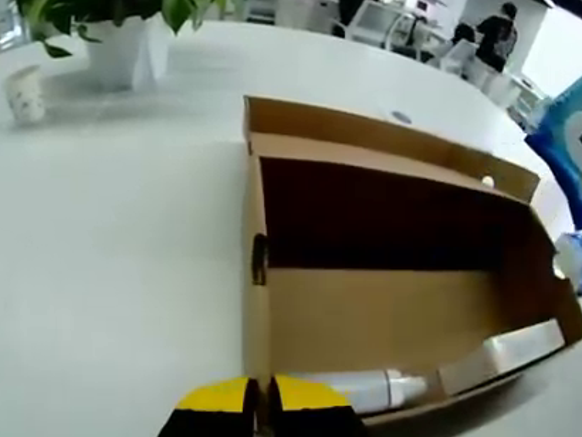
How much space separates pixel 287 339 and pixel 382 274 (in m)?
0.104

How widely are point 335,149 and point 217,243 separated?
0.158 m

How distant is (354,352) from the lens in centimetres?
20.0

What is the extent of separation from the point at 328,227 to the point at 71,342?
0.703ft

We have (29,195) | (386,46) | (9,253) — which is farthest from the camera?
(386,46)

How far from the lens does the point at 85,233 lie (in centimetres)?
22.5

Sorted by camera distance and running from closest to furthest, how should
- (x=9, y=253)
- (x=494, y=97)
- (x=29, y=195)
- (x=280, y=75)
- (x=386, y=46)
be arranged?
(x=9, y=253) < (x=29, y=195) < (x=280, y=75) < (x=386, y=46) < (x=494, y=97)

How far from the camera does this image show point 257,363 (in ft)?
0.370

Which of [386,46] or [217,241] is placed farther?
[386,46]

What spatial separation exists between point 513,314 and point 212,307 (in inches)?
11.93

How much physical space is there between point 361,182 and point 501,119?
3.155ft

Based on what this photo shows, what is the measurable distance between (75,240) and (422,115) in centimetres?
62.1

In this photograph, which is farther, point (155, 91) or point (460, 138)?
point (460, 138)

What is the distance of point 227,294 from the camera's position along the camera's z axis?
22.0 centimetres

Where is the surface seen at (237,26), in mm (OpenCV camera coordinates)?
(-147, -599, 785)

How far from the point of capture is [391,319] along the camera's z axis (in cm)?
22.3

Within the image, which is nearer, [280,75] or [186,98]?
[186,98]

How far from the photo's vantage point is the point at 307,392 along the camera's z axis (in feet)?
0.297

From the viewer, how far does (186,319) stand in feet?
0.653

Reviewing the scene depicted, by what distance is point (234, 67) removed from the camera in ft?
1.726

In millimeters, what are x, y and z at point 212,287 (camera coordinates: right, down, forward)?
(-60, 52, 221)

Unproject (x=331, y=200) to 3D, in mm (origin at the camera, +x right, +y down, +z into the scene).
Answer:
(29, -13, 211)

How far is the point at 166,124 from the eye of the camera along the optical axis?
35.7cm
